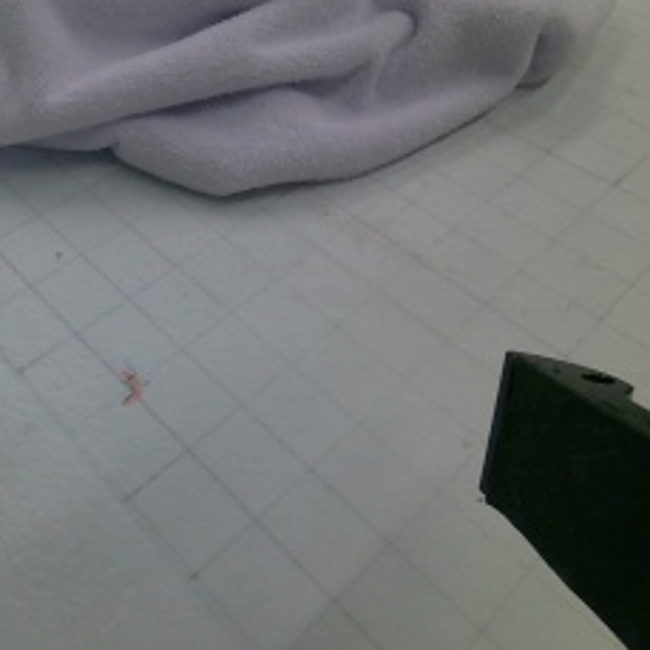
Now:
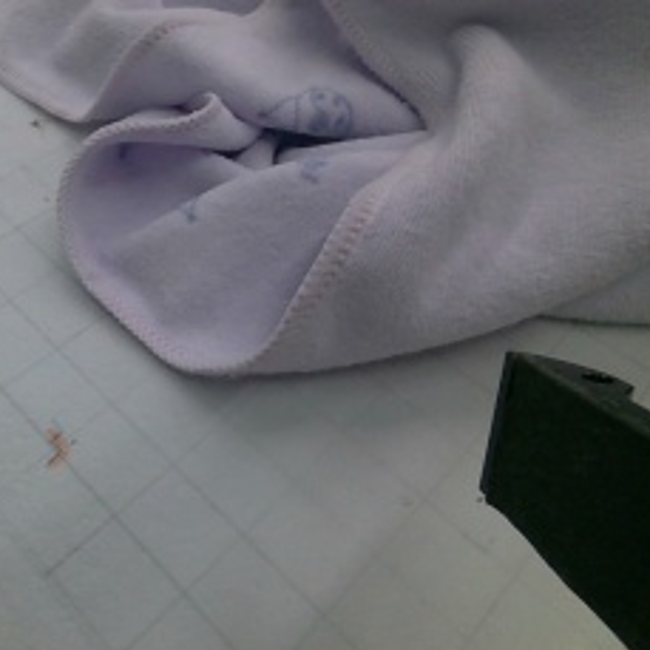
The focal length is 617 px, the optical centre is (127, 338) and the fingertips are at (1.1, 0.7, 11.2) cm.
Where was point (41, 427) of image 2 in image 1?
[115, 369]
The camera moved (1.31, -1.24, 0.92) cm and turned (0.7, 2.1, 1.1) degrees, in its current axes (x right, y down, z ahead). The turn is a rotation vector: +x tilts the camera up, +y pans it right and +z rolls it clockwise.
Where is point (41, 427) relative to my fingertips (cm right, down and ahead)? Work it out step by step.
Match in image 1: (115, 369)
Lens distortion: small
Without the rotation = (115, 369) rotated by (-0.7, -2.1, -1.1) degrees = (93, 377)
Shift in x = 93 - 41 = 52 px
Pixels from centre = 93 - 127 = -34 px
Depth = (focal length * move right - pixels from centre * move ahead) / shift = (617 * 1.31 - (-34) * 0.92) / 52 = (808.27 - (-31.28)) / 52 = 839.55 / 52 = 16.1 cm
Right of the camera = (x - centre x) * depth / focal length = (41 - 127) * 16.1 / 617 = -2.2 cm
Down from the camera = (y - centre y) * depth / focal length = (427 - 338) * 16.1 / 617 = 2.3 cm
Offset = (right, down, depth) - fingertips = (-2.2, 2.3, 16.1) - (1.1, 0.7, 11.2) = (-3.3, 1.6, 4.9) cm
Between the fingers? no
